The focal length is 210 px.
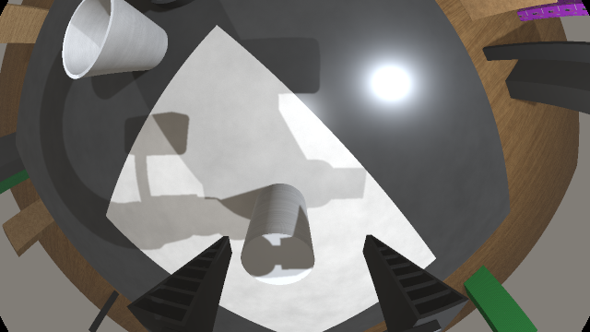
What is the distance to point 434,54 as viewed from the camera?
0.173 m

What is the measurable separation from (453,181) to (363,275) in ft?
0.614

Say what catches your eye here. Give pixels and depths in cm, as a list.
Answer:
- cylinder [278, 237]: 13.3 cm
- cup [120, 43]: 9.2 cm

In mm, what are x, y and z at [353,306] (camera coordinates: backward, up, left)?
(-294, -248, -103)

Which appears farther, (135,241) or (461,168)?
(135,241)

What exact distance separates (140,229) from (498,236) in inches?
113.69

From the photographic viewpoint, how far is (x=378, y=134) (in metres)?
0.201

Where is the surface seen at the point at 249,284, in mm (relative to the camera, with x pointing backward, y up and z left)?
(-264, -175, 67)

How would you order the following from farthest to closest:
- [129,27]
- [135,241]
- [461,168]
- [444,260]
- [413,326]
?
[444,260]
[135,241]
[461,168]
[129,27]
[413,326]

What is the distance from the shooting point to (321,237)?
0.783 ft

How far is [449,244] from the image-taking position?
262mm

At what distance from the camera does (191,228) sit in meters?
0.230

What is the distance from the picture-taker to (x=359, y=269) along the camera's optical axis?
0.858ft

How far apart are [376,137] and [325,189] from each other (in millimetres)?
77

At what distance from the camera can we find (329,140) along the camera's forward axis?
7.94 inches

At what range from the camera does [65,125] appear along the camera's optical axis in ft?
0.575

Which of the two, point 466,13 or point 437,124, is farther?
point 466,13

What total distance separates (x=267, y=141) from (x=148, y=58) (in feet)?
0.487
